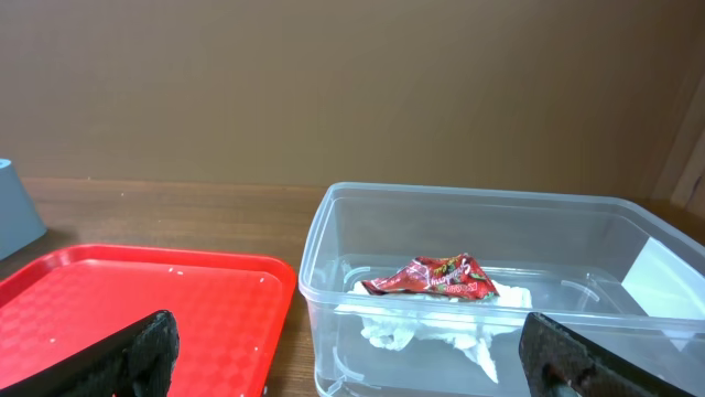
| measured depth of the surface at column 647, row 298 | 330 mm |
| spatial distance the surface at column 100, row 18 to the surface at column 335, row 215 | 484 mm |
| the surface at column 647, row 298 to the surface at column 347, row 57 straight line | 465 mm |
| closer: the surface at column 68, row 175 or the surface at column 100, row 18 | The surface at column 100, row 18 |
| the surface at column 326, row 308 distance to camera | 234 mm |
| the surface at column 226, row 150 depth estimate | 616 mm |
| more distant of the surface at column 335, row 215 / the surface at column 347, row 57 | The surface at column 347, row 57 |
